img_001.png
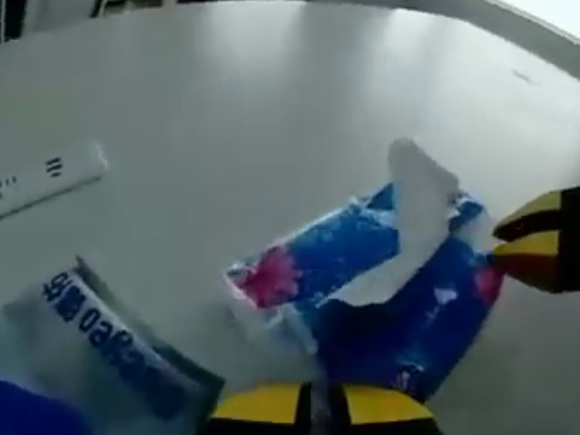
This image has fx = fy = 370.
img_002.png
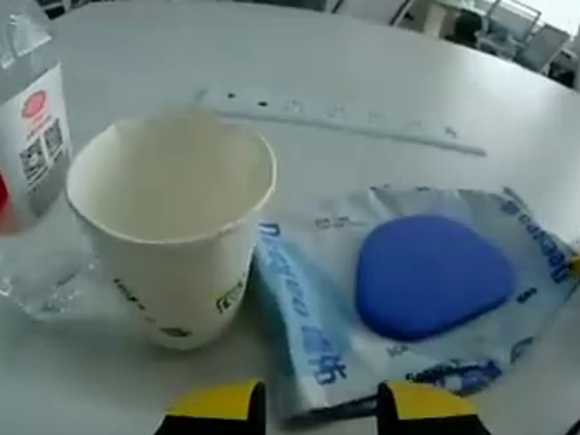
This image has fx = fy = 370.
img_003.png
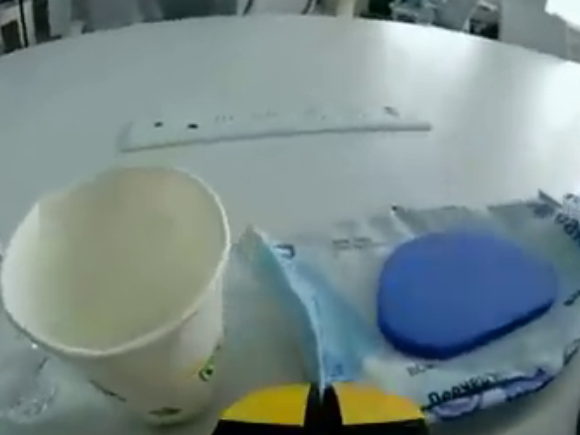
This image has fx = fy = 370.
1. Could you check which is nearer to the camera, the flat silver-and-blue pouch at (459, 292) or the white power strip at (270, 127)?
The flat silver-and-blue pouch is nearer the lens.
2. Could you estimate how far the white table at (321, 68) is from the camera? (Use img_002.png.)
Estimated at 395 mm.
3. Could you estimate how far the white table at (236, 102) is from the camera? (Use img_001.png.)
I'd say 321 mm.
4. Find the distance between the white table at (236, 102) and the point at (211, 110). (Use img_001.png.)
My estimate is 25 mm.
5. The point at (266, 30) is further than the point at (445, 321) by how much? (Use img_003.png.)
Close to 392 mm.
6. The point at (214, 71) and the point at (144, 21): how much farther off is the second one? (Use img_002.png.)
The point at (144, 21) is farther by 158 mm.
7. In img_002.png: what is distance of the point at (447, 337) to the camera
Its depth is about 161 mm.
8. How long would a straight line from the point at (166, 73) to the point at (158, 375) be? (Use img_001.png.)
That's roughly 326 mm.
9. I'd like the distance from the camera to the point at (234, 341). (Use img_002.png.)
Roughly 163 mm.
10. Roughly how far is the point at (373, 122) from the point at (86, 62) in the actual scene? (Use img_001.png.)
I get 376 mm.
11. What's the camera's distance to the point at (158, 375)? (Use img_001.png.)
Looks like 146 mm.
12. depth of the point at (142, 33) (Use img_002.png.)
I'd estimate 477 mm.
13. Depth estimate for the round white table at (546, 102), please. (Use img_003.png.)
About 362 mm.
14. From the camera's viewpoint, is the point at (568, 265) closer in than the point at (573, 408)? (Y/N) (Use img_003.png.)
N
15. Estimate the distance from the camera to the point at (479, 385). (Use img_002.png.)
About 144 mm from the camera.
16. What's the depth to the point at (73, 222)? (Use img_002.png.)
207 mm or so.
